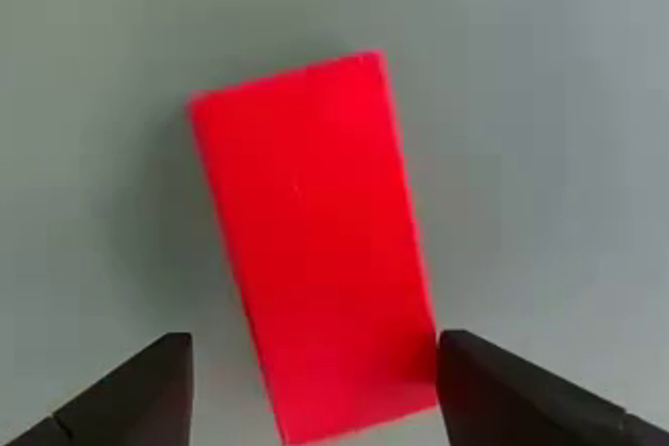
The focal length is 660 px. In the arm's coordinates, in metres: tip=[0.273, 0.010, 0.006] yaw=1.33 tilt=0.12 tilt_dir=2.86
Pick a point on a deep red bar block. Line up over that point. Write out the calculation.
Deep red bar block: at (315, 240)
Where the gripper would land: (335, 365)
Offset right in the picture ≈ -0.003 m
Offset up in the picture ≈ 0.022 m
Picture right, in the arm's axes = (cos(yaw), sin(yaw)) = (cos(1.33), sin(1.33)) = (0.238, 0.971)
Picture up, in the arm's axes = (-sin(yaw), cos(yaw)) = (-0.971, 0.238)
Move = offset right * picture right + offset up * picture up = -0.003 * (0.238, 0.971) + 0.022 * (-0.971, 0.238) = (-0.022, 0.002) m
Goal = tip + move = (0.273, 0.010) + (-0.022, 0.002) = (0.251, 0.012) m
Distance to move = sqrt((-0.022)^2 + 0.002^2) = 0.022 m
Lined up to begin with (within 0.02 m)? 0.022 >= 0.02, so no
